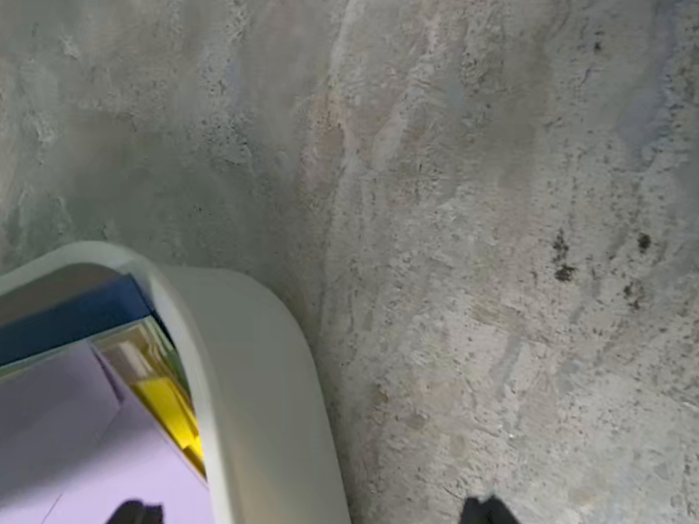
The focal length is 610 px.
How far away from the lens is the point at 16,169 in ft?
0.937

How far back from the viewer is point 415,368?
0.184 metres

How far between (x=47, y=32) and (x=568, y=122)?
23.9 cm

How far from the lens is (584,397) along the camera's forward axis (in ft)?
0.533

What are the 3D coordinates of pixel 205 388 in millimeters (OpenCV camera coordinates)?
(-34, 27, 144)

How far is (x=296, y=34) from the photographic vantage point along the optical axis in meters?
0.200

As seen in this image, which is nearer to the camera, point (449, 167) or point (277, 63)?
point (449, 167)

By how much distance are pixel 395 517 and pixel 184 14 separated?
180 mm

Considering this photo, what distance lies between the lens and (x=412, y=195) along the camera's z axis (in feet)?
0.598

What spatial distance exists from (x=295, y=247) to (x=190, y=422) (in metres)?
0.067

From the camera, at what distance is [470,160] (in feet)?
0.568

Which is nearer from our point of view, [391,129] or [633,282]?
[633,282]

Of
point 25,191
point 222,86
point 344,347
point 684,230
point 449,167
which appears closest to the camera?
point 684,230

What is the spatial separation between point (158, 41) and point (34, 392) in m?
0.134

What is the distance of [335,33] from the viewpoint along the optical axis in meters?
0.193

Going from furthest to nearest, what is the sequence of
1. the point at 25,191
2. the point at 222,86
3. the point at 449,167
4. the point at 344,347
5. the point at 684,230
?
the point at 25,191, the point at 222,86, the point at 344,347, the point at 449,167, the point at 684,230

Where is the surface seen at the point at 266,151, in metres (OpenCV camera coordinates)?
(-0.029, -0.036, 0.208)

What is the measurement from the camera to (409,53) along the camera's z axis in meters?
0.181

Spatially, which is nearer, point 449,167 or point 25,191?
point 449,167

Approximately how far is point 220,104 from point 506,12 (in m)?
0.105

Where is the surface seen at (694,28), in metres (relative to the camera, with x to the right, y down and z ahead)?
(0.079, -0.051, 0.145)

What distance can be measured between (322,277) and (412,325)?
0.033 meters

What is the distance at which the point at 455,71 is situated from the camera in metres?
0.174
